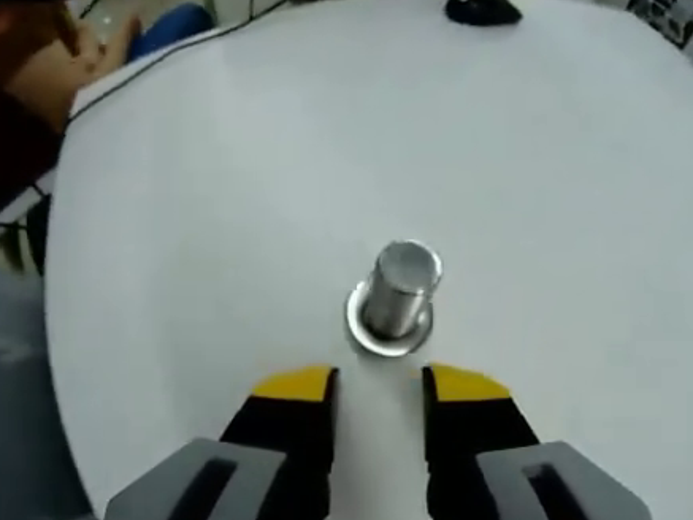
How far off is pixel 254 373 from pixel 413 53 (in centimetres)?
27.5

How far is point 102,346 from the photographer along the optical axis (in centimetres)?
14.4

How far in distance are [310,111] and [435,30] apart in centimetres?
18.2

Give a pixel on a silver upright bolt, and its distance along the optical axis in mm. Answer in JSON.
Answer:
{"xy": [392, 290], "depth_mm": 91}

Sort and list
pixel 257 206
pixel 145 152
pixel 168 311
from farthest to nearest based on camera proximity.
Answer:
pixel 145 152 > pixel 257 206 > pixel 168 311

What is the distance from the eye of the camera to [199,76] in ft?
0.79

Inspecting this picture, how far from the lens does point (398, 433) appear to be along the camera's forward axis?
0.13 meters

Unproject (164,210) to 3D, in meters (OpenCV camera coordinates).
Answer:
(-0.111, -0.027, 0.181)

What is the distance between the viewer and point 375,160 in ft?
0.64

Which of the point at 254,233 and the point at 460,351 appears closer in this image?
the point at 460,351

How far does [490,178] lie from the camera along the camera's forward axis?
187 millimetres

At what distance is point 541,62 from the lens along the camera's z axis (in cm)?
25.7

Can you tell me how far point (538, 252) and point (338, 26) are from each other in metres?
0.28

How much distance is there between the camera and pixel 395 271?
9.1cm

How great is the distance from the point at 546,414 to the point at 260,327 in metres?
0.14

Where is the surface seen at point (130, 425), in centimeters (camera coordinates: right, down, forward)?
(-10.7, 8.5, 12.7)

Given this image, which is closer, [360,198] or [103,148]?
[360,198]

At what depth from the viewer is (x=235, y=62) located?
24.8 cm
